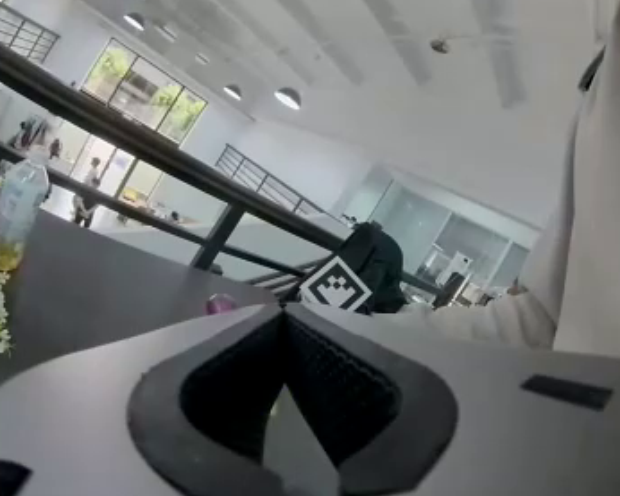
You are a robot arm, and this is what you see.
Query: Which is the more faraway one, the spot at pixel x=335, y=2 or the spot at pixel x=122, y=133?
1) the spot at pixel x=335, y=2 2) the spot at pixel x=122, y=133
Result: 1) the spot at pixel x=335, y=2
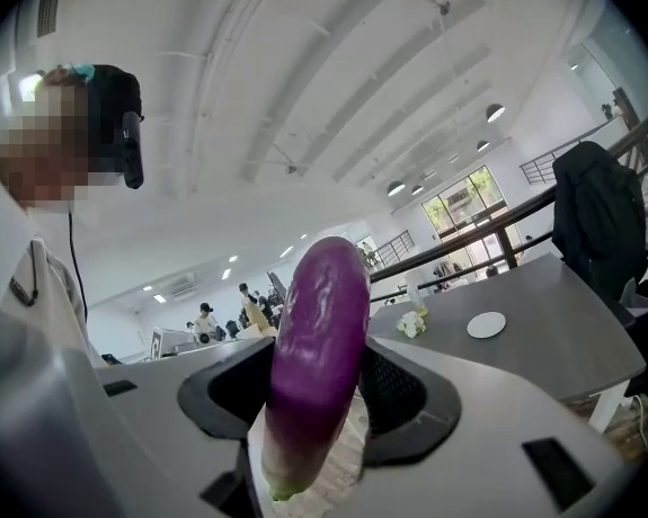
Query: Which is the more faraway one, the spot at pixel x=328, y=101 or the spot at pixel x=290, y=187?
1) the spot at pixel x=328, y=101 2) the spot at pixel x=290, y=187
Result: 2) the spot at pixel x=290, y=187
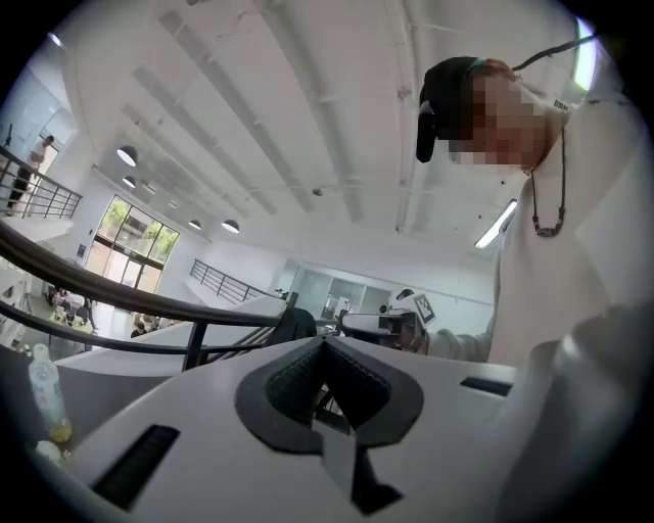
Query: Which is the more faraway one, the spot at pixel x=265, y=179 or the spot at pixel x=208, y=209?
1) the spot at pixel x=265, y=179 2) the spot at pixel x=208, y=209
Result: 2) the spot at pixel x=208, y=209
